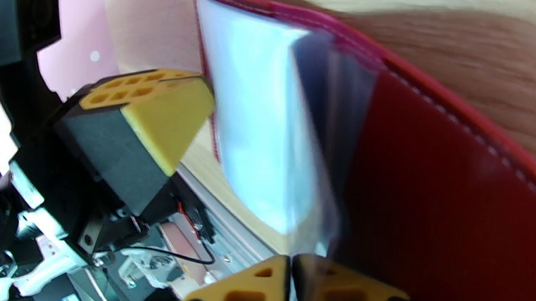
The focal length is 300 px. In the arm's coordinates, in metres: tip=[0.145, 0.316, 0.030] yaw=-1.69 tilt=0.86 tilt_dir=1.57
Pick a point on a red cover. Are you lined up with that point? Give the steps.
Red cover: pixel (456, 214)
Spot straight below the gripper: (349, 226)
Gap right in the picture ~ 0.034 m
Gap up in the picture ~ 0.039 m
Picture right, in the arm's axes = (cos(yaw), sin(yaw)) = (cos(-1.69), sin(-1.69)) = (-0.119, -0.993)
Picture up, in the arm's axes = (-sin(yaw), cos(yaw)) = (0.993, -0.119)
Move = gap right * picture right + gap up * picture up = 0.034 * (-0.119, -0.993) + 0.039 * (0.993, -0.119) = (0.035, -0.038) m
New position = tip + move = (0.145, 0.316) + (0.035, -0.038) = (0.180, 0.278) m
Length of the move = sqrt(0.035**2 + (-0.038)**2) = 0.052 m
Lined up (within 0.02 m)? 0.052 >= 0.02, so no
